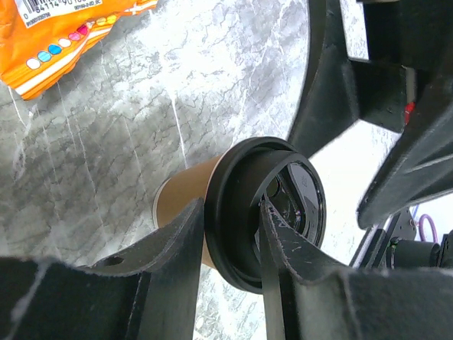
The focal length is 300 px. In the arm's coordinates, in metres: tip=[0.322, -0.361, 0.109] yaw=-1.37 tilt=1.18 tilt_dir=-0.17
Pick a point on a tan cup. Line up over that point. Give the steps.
Tan cup: pixel (187, 184)
Going straight down, the gripper lands at: (231, 206)
Gap right in the picture: about -0.002 m
Gap up in the picture: about 0.015 m
Picture right, in the arm's axes = (cos(yaw), sin(yaw)) = (cos(-1.37), sin(-1.37)) = (0.199, -0.980)
Picture up, in the arm's axes = (-sin(yaw), cos(yaw)) = (0.980, 0.199)
Move = gap right * picture right + gap up * picture up = -0.002 * (0.199, -0.980) + 0.015 * (0.980, 0.199) = (0.014, 0.005) m
Goal = tip + move = (0.322, -0.361) + (0.014, 0.005) = (0.336, -0.356) m
Distance to move = sqrt(0.014^2 + 0.005^2) = 0.015 m
Lined up already (within 0.02 m)? 0.015 < 0.02, so yes
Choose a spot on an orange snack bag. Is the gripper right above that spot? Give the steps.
Orange snack bag: pixel (50, 23)
Going straight down, the gripper lands at: (231, 206)
Gap right in the picture: about -0.080 m
Gap up in the picture: about 0.088 m
Picture right, in the arm's axes = (cos(yaw), sin(yaw)) = (cos(-1.37), sin(-1.37)) = (0.199, -0.980)
Picture up, in the arm's axes = (-sin(yaw), cos(yaw)) = (0.980, 0.199)
Move = gap right * picture right + gap up * picture up = -0.080 * (0.199, -0.980) + 0.088 * (0.980, 0.199) = (0.070, 0.096) m
Goal = tip + move = (0.322, -0.361) + (0.070, 0.096) = (0.392, -0.265) m
Distance to move = sqrt(0.070^2 + 0.096^2) = 0.119 m
Lined up (within 0.02 m)? 0.119 >= 0.02, so no
